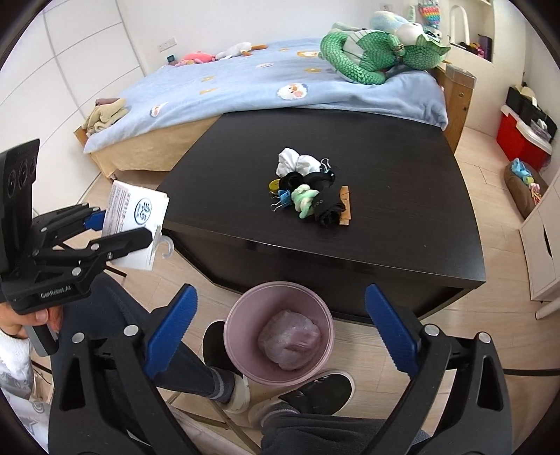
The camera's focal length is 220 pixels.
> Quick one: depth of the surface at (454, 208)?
around 247 mm
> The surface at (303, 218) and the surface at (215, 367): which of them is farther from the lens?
the surface at (215, 367)
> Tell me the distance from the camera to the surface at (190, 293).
around 101 mm
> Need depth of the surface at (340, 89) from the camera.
around 428 mm
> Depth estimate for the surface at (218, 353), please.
around 468 mm
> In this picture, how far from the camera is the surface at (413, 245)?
around 231 mm
